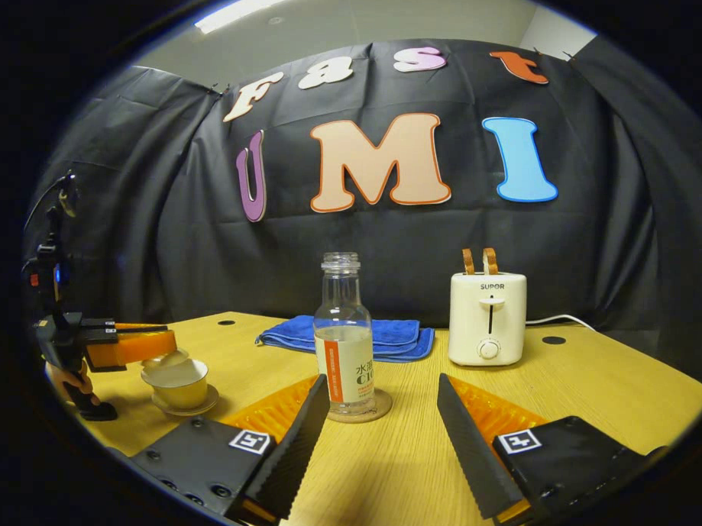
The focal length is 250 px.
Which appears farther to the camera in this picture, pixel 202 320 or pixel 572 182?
pixel 202 320

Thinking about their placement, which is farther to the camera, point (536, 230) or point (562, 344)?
point (536, 230)

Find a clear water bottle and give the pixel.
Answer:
(345, 340)

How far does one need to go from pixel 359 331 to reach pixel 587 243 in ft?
2.02

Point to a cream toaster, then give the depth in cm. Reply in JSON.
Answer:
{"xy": [489, 317], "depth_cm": 29.9}

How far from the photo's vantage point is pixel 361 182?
60.8 cm

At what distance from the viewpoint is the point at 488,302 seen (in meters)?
0.29

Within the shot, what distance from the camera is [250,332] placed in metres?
0.57

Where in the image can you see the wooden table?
[609, 389]

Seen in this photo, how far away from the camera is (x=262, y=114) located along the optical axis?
30.29 inches

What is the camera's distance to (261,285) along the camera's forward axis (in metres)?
0.76

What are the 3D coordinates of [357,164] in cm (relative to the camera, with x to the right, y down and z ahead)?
(0.8, -29.9, 61.0)

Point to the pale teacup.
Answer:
(181, 383)

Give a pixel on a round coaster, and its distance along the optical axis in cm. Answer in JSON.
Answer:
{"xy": [380, 408], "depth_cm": 23.0}

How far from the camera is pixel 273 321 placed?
2.334 ft

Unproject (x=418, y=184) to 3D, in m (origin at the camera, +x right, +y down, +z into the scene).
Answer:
(0.160, -0.220, 0.555)

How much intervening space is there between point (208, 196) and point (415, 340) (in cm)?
96.1

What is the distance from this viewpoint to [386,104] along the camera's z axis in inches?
23.11

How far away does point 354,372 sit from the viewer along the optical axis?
0.703ft

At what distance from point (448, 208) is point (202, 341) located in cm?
68.5

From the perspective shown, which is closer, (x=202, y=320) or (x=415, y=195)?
(x=415, y=195)

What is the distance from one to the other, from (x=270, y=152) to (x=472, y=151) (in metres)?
0.64
